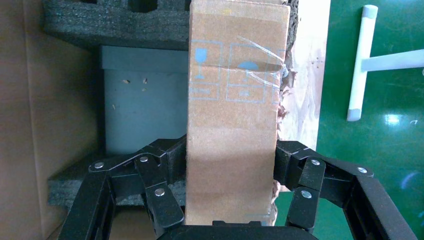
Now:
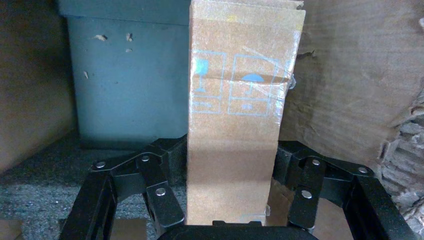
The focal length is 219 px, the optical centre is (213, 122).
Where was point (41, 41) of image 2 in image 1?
[86, 85]
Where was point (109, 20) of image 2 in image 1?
[132, 71]
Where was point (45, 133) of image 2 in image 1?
[83, 148]
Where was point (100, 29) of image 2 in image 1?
[126, 76]
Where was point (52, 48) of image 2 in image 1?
[92, 89]
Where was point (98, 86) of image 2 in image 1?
[122, 115]
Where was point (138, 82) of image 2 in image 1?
[150, 111]
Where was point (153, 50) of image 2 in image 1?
[161, 90]
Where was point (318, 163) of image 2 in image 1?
on the gripper
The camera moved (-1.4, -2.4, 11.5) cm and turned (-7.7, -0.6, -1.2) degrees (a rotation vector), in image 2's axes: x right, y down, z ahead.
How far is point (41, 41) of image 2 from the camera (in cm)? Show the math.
Same point in image 1: (86, 85)
Lens distortion: small
Without the rotation = (86, 85) rotated by (7.7, 0.6, 1.2) degrees = (86, 51)
Shift in x = 86 - 41 = 45 px
Pixels from centre = 86 - 213 = -127 px
Depth = (focal length * move right - pixels from centre * move ahead) / shift = (219 * (-1.4) - (-127) * 11.5) / 45 = (-306.6 - (-1460.5)) / 45 = 1153.9 / 45 = 25.6 cm
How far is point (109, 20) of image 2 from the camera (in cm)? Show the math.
Same point in image 1: (132, 71)
Lens distortion: small
Without the rotation = (132, 71) rotated by (7.7, 0.6, 1.2) degrees = (133, 37)
Shift in x = 133 - 109 = 24 px
Pixels from centre = 133 - 213 = -80 px
Depth = (focal length * move right - pixels from centre * move ahead) / shift = (219 * (-1.4) - (-80) * 11.5) / 24 = (-306.6 - (-920)) / 24 = 613.4 / 24 = 25.6 cm
